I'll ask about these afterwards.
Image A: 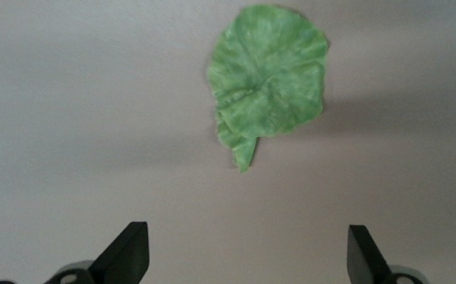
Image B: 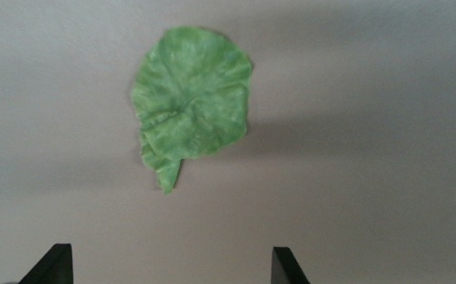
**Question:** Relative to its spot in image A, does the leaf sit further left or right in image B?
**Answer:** left

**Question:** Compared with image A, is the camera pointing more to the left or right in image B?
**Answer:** right

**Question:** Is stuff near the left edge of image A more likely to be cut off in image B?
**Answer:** yes

